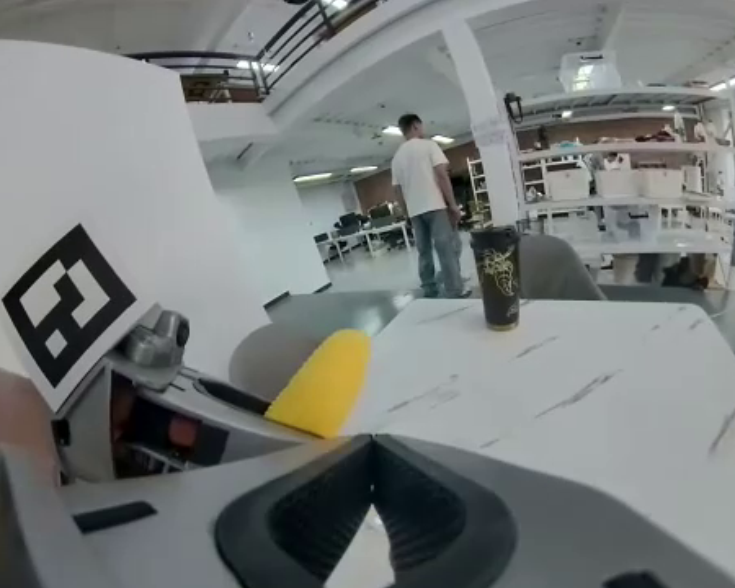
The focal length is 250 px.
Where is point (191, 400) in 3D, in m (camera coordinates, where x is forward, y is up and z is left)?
(0.087, -0.045, 0.076)

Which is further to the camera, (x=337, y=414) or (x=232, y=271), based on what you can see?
(x=232, y=271)

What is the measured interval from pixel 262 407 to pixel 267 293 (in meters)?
4.378

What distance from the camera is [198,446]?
81 mm

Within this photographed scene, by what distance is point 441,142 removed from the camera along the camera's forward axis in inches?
205.69

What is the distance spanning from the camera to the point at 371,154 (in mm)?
5290

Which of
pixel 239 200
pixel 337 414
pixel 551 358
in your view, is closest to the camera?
pixel 337 414

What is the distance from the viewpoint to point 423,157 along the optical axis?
75.09 inches

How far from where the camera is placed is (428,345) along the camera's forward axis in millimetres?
471

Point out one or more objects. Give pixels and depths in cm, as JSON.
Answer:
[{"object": "corn cob", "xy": [320, 383], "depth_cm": 13.5}, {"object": "dark cup", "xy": [498, 296], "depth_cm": 41.0}]

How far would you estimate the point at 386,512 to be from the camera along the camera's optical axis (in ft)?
0.260

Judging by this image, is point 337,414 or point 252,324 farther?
point 252,324

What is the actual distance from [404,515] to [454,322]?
19.11 inches

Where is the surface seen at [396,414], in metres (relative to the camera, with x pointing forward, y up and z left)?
(0.333, -0.175, -0.042)

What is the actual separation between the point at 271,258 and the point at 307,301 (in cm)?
116.5

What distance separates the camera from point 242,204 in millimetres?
3877

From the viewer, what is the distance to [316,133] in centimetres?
336.9

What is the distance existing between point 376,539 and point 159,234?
117.6 cm
